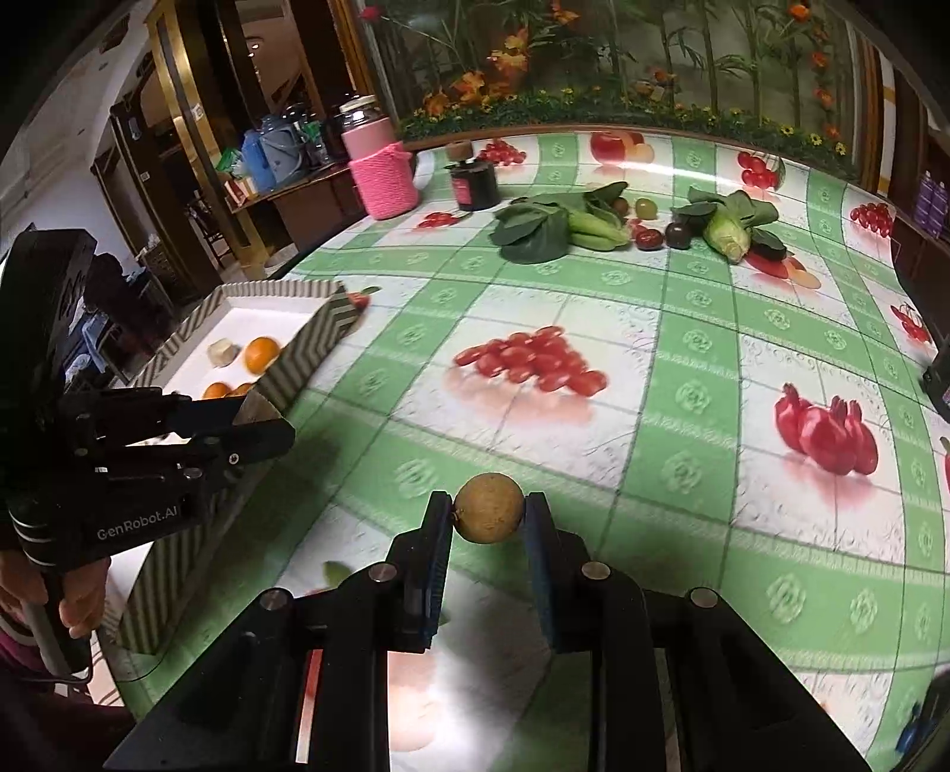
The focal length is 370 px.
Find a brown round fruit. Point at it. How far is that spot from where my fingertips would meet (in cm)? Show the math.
Where the fingertips would meet: pixel (487, 509), depth ≈ 12.9 cm
Brown round fruit: pixel (490, 502), depth ≈ 10.8 cm
Ahead = object depth - fingertip depth = 10.8 - 12.9 = -2.1 cm
Right of the fingertips ≈ 0.1 cm
Down from the fingertips ≈ -0.8 cm
Total distance = √(ahead² + right² + down²) = √((-2.1)² + 0.1² + (-0.8)²) = 2.2 cm
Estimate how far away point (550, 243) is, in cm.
28.6
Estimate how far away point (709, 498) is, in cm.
14.4
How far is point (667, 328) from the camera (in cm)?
21.6
